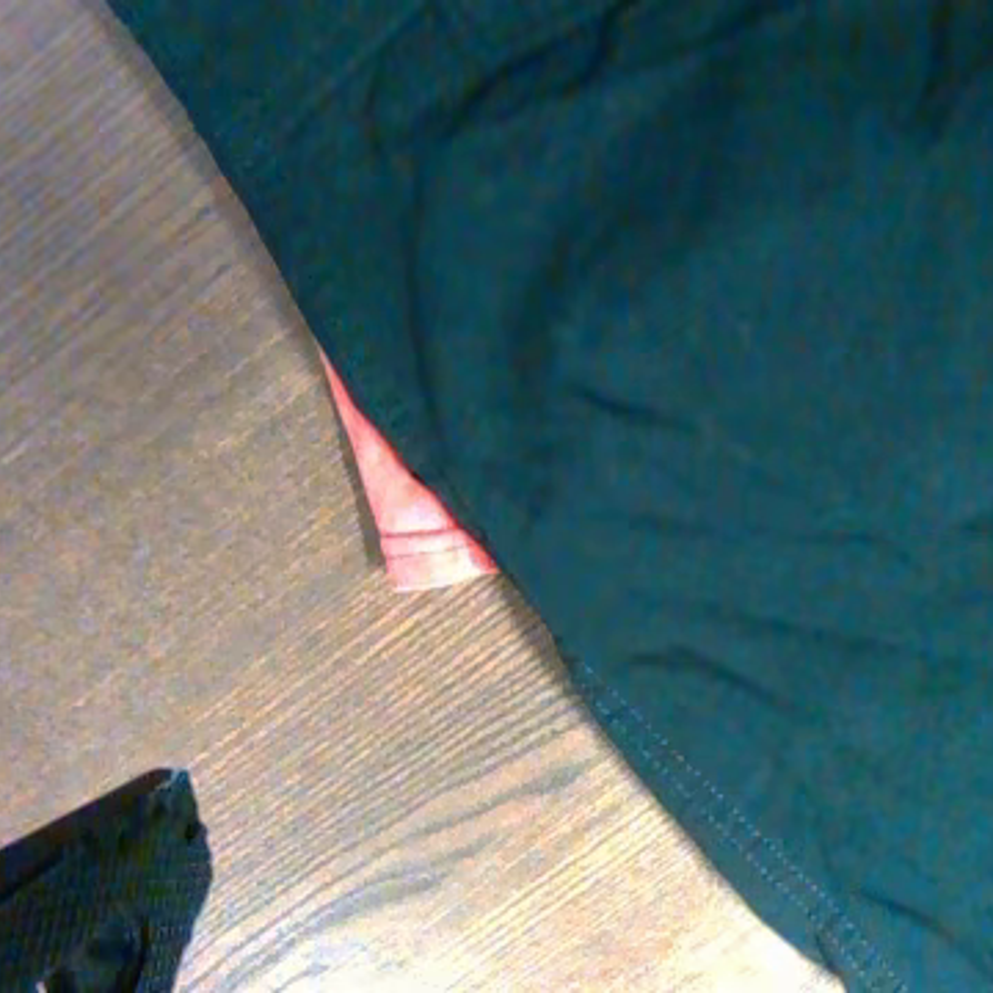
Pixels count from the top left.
How big a vertical shift, in the gripper's own frame, aims the gripper at the garment near x=919, y=335 in cm?
1.2 centimetres up.
Does the TCP fall short of the garment near x=919, y=335 after 34 centimetres along its heading? Return a boolean.
False
Align with the garment near x=919, y=335: left or right?
Right.
